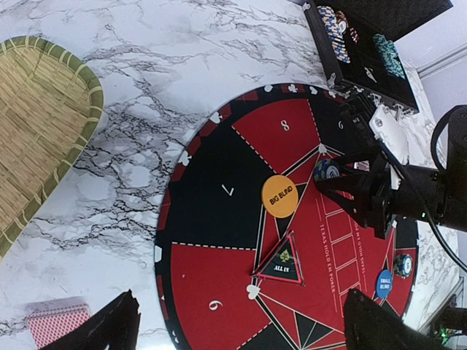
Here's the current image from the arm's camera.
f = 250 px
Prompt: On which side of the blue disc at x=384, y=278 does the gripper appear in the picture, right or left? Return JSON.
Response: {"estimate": "left"}

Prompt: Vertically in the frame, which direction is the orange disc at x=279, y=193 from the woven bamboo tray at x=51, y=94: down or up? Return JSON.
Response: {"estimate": "down"}

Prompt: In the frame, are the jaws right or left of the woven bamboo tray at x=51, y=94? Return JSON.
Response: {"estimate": "right"}

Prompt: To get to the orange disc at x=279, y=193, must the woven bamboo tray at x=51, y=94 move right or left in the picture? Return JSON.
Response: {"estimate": "right"}

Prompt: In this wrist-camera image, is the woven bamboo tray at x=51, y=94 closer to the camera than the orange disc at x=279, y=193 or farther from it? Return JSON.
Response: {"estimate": "closer"}

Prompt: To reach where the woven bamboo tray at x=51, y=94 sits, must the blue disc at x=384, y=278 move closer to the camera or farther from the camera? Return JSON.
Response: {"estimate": "closer"}

